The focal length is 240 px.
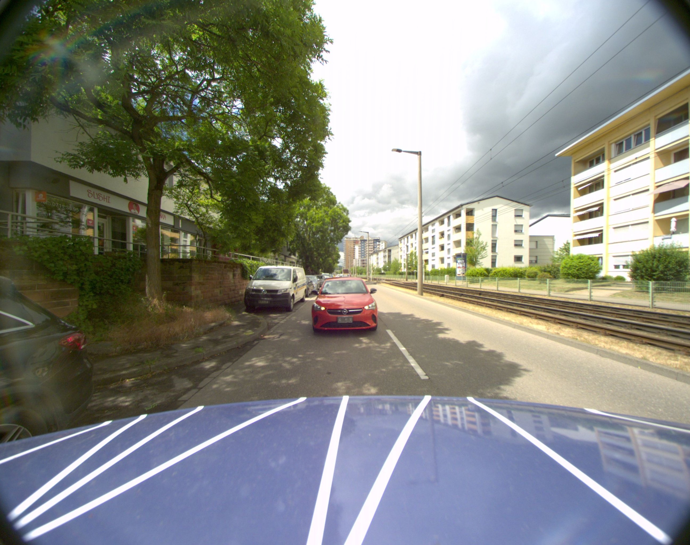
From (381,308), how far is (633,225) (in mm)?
25662

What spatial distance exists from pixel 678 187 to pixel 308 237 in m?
35.4

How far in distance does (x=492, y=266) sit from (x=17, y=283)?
4977 cm

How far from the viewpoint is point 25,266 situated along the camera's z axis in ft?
12.0

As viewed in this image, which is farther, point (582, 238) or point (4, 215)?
point (582, 238)

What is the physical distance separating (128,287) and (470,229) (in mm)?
46309

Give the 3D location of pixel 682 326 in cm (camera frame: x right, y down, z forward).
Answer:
(1082, 165, 779)

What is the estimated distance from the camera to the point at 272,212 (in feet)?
18.9

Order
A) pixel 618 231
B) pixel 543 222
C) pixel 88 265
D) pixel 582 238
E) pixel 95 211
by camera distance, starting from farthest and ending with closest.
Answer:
pixel 543 222
pixel 582 238
pixel 618 231
pixel 95 211
pixel 88 265

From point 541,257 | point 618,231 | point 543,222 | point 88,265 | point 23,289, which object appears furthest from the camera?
point 543,222

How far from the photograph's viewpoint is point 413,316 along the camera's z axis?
9133 millimetres

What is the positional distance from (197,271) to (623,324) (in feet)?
47.0

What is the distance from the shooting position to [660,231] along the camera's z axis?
19.1 m

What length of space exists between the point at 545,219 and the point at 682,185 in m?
33.2

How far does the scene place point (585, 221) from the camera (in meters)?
25.2

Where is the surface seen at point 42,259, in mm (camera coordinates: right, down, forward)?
(-4788, -256, 3821)

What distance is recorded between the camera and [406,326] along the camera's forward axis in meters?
7.45

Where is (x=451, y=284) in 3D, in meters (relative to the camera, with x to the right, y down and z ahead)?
(12.49, 1.12, 28.86)

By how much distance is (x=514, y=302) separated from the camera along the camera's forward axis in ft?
45.1

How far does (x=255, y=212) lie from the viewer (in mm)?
5302

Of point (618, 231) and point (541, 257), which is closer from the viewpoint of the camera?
point (618, 231)

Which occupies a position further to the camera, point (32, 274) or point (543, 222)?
point (543, 222)

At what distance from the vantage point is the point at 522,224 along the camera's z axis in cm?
4296
